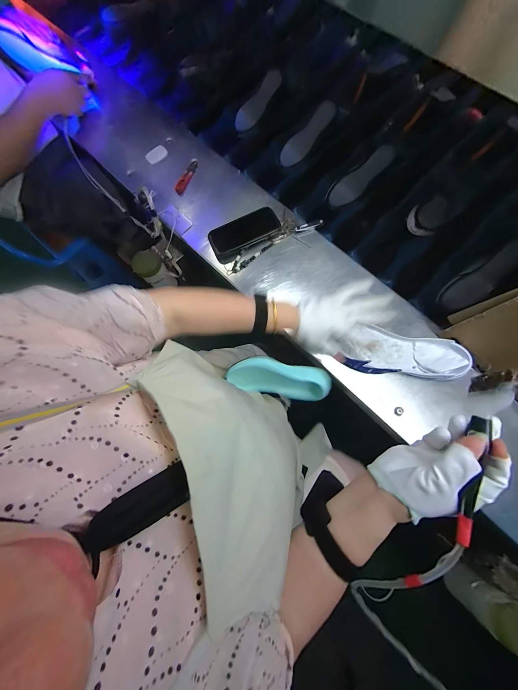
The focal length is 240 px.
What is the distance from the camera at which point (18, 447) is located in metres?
0.137

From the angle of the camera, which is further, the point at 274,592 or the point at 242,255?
the point at 242,255

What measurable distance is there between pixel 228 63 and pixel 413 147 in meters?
0.601

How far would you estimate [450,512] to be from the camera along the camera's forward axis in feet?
0.739

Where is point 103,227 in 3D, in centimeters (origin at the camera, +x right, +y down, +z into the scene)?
(-50.6, -38.3, 77.0)

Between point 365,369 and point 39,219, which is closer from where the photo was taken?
point 365,369

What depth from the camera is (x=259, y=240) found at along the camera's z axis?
1.828 ft

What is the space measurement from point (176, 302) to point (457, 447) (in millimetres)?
360

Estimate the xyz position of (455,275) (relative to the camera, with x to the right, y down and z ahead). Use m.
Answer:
(0.451, -0.161, 0.544)

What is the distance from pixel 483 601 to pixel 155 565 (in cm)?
65.9

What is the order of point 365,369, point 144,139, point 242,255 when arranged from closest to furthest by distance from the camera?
point 365,369 < point 242,255 < point 144,139

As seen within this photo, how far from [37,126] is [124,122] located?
21.6 cm

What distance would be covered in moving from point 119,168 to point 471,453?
0.911m

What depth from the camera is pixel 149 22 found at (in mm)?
785

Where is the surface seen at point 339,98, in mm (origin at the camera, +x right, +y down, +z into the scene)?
(245, -753, 724)

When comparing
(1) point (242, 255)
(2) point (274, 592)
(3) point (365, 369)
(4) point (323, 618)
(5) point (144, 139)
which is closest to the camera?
(2) point (274, 592)

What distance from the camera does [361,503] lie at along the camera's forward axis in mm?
259

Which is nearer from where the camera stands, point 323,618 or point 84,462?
point 84,462

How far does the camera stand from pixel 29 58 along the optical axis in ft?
2.015

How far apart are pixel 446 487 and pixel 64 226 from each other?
1059 mm

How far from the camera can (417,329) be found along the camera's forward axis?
50.2 centimetres

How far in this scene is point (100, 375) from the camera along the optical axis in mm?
189

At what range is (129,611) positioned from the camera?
0.143 metres
